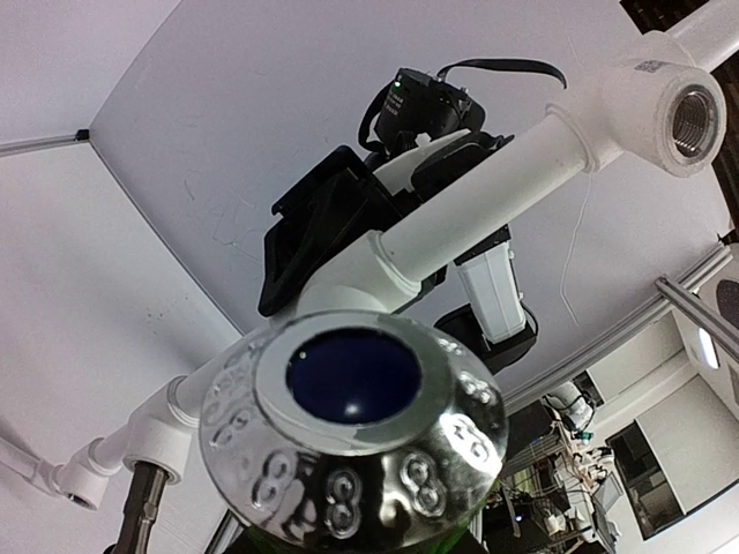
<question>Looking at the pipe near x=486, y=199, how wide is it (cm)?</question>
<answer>2.6 cm, roughly.</answer>
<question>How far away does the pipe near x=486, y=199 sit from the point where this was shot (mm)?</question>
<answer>150 mm or so.</answer>
